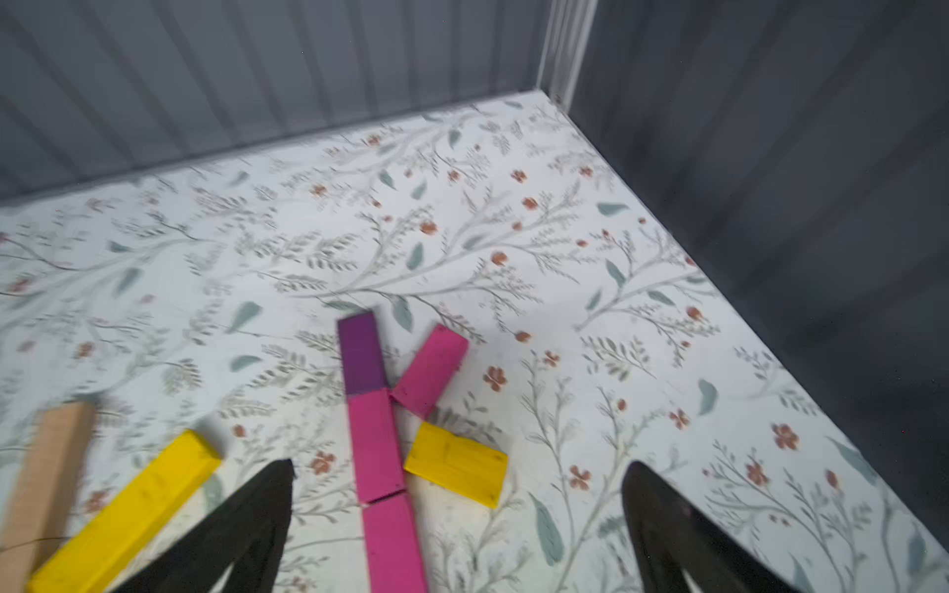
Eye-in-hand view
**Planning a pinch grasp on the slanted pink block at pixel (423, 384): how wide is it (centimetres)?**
Close to 3.0 cm.

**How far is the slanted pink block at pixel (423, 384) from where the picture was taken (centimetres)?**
23.3 cm, roughly.

